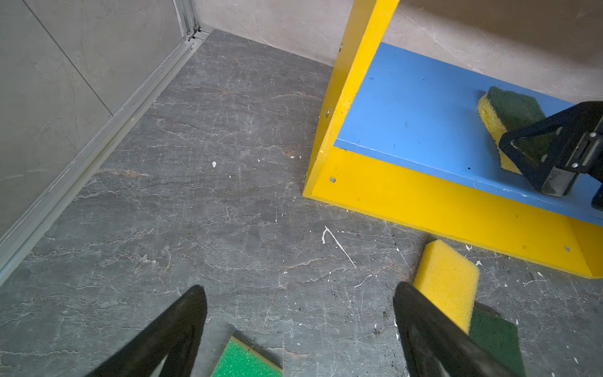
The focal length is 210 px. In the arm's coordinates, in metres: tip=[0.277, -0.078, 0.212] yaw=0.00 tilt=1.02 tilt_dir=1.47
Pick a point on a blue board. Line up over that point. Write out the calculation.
Blue board: at (413, 123)
Going straight down, the gripper lands at: (272, 311)
Error right in the picture ≈ 0.145 m
Error up in the picture ≈ 0.174 m
Picture right, in the arm's axes = (cos(yaw), sin(yaw)) = (cos(0.00), sin(0.00)) = (1.000, 0.000)
Picture up, in the arm's axes = (-sin(yaw), cos(yaw)) = (0.000, 1.000)
Move = error right × picture right + error up × picture up = 0.145 × (1.000, 0.000) + 0.174 × (0.000, 1.000) = (0.145, 0.174) m
Goal = tip + move = (0.277, -0.078) + (0.145, 0.174) = (0.422, 0.096) m
Length of the move = √(0.145² + 0.174²) = 0.226 m
Already lined up (within 0.02 m)? 0.226 ≥ 0.02, so no
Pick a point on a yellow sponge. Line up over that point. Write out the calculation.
Yellow sponge: at (447, 276)
Going straight down, the gripper lands at: (272, 311)
Error right in the picture ≈ 0.239 m
Error up in the picture ≈ 0.037 m
Picture right, in the arm's axes = (cos(yaw), sin(yaw)) = (cos(0.00), sin(0.00)) = (1.000, 0.000)
Picture up, in the arm's axes = (-sin(yaw), cos(yaw)) = (0.000, 1.000)
Move = error right × picture right + error up × picture up = 0.239 × (1.000, 0.000) + 0.037 × (0.000, 1.000) = (0.239, 0.037) m
Goal = tip + move = (0.277, -0.078) + (0.239, 0.037) = (0.516, -0.041) m
Length of the move = √(0.239² + 0.037²) = 0.242 m
Already lined up (within 0.02 m)? 0.242 ≥ 0.02, so no
